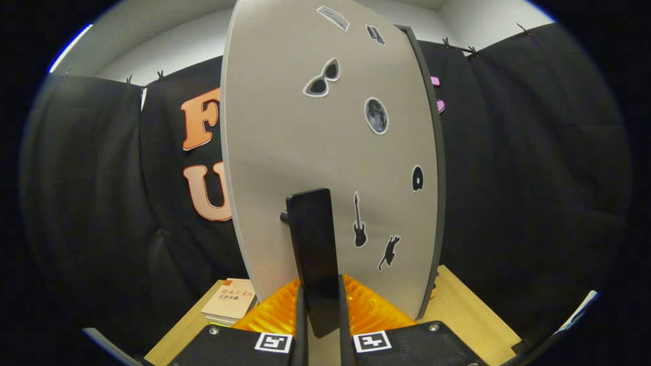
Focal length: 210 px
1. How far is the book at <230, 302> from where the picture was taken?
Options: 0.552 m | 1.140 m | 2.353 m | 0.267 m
0.552 m
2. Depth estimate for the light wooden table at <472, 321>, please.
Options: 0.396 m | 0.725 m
0.396 m
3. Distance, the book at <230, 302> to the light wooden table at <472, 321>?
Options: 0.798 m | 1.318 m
0.798 m
